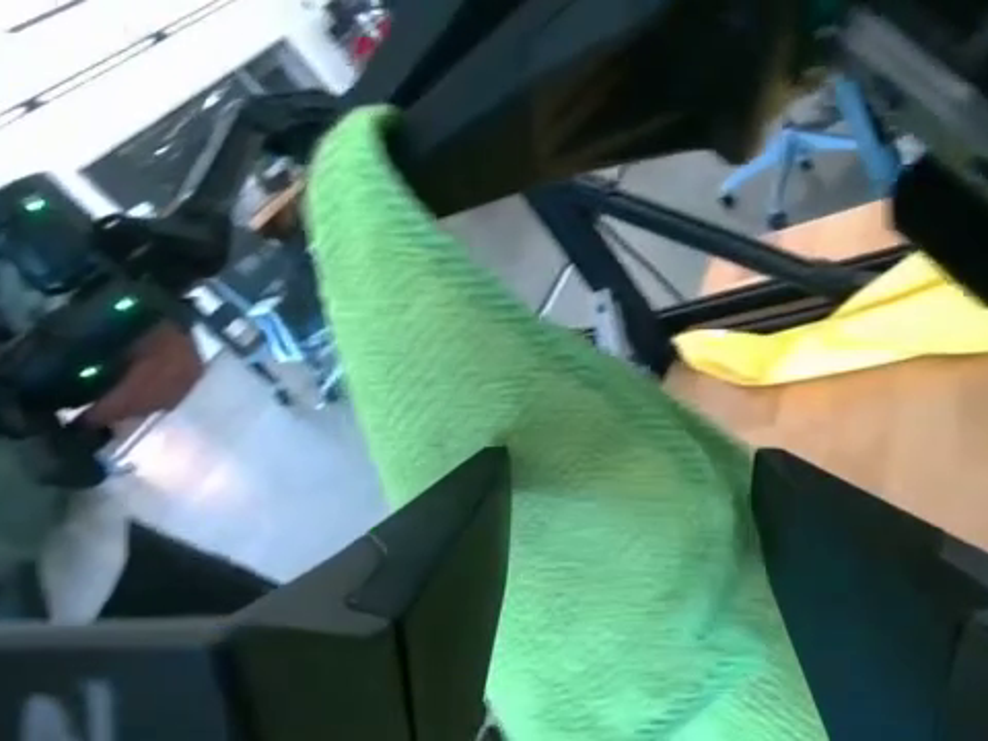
Q: What's the sideways correction so the jaws line up with the hanging towel at 606,495 (m)?
A: left by 0.006 m
Q: What is the distance between the camera and the hanging towel at 606,495 (m)?
A: approx. 0.107 m
